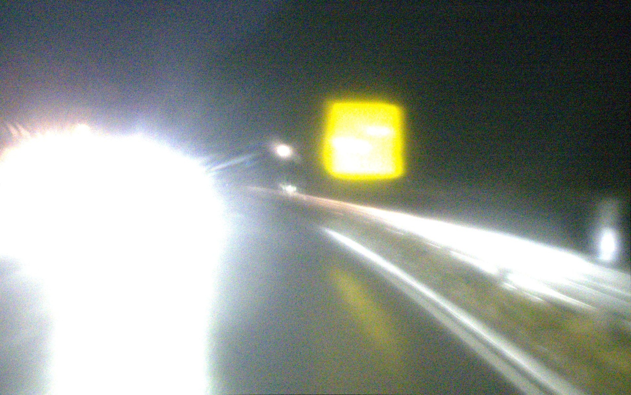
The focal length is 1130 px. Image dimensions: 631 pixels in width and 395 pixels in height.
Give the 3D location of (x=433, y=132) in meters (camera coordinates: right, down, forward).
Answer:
(4.77, -2.39, 44.79)

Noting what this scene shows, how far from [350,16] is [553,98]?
58.5 ft

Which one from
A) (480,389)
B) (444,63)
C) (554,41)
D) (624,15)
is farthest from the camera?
(444,63)

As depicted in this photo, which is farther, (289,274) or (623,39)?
(289,274)

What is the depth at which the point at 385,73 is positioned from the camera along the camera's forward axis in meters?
44.7

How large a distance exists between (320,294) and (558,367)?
3649cm

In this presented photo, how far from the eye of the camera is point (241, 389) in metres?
8.25

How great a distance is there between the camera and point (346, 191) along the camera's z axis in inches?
1771

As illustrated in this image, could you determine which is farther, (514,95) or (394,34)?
(394,34)

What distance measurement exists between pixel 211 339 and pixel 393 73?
34.8m

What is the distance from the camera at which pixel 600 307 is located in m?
8.79

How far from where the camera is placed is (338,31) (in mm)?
44601

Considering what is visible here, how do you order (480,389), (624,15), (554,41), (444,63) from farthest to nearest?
(444,63), (554,41), (624,15), (480,389)

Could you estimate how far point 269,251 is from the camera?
44.9 meters

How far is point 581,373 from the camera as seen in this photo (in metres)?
8.08

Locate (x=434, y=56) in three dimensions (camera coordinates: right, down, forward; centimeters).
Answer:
(479, -538, 4453)

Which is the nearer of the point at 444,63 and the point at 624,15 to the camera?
the point at 624,15

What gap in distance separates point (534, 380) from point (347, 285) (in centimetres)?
3647

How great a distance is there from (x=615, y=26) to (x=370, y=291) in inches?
875

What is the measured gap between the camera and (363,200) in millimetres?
44980

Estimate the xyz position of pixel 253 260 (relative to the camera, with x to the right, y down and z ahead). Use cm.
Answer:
(-240, 264, 4487)

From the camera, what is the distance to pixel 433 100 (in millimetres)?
44712

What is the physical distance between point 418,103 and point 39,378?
37.0 m
